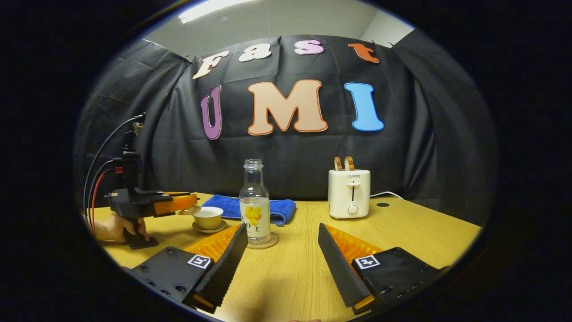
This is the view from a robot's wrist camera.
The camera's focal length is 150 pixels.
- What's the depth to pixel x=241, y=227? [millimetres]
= 126
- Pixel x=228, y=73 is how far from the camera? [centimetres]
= 68.2
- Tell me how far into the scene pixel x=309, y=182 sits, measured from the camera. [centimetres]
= 63.3
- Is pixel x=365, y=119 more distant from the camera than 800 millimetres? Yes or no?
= no
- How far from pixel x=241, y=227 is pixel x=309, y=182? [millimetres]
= 529
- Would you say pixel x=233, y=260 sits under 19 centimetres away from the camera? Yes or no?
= yes
